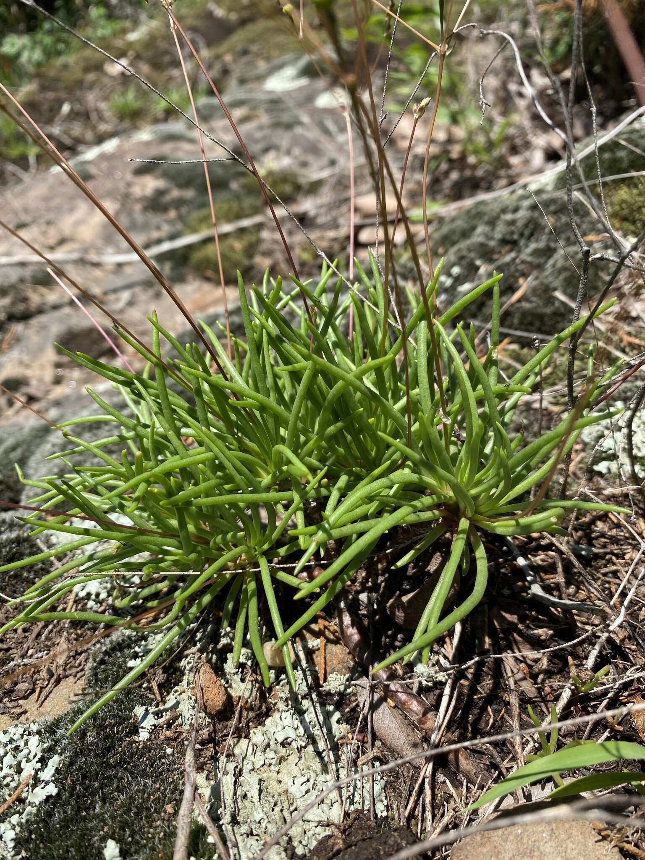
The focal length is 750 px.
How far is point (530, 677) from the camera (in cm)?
20.8
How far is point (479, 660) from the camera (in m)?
0.206
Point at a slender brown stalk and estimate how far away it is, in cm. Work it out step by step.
Location: (209, 187)
Edge pixels: (170, 19), (229, 357)
Apparent span = sqrt((229 - 170)^2 + (357 - 19)^2) = 343 px
Real span: about 10.3 cm
Distance from the camera = focal length * real span / apparent span = 750 * 10.3 / 343 = 22.5 cm
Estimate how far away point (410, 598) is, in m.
0.217
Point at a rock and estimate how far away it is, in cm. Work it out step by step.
Location: (213, 693)
Edge pixels: (204, 663), (220, 717)
Apparent span = sqrt((220 - 204)^2 + (717 - 663)^2) = 56 px
Real span: about 1.6 cm
Distance from the camera = focal length * real span / apparent span = 750 * 1.6 / 56 = 21.4 cm
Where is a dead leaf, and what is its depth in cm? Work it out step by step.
Location: (392, 727)
Edge pixels: (357, 684), (421, 763)
Apparent span = sqrt((421 - 357)^2 + (763 - 684)^2) = 102 px
Real span: about 2.8 cm
Distance from the camera = focal length * real span / apparent span = 750 * 2.8 / 102 = 20.6 cm
